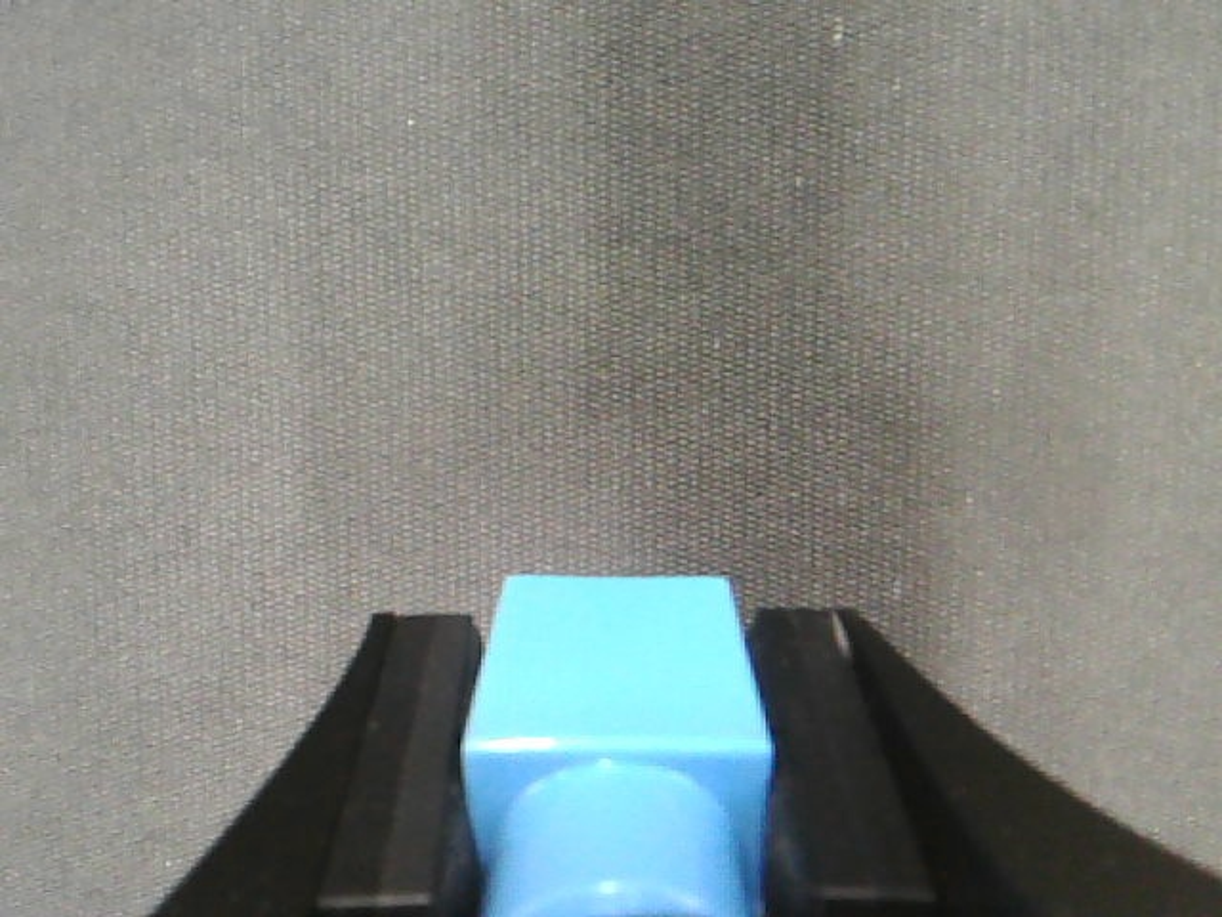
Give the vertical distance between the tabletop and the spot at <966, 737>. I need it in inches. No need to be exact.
About 5in

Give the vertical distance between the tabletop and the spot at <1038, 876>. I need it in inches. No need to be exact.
About 5in

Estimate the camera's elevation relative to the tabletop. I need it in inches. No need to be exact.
About 8in

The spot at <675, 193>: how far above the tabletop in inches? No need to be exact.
About 0in

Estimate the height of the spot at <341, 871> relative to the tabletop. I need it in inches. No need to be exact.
About 5in

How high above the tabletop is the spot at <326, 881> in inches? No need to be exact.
About 5in

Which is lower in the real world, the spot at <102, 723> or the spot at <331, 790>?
The spot at <102, 723>

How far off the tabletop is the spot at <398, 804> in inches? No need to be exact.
About 5in

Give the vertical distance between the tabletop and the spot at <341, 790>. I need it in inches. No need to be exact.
About 5in

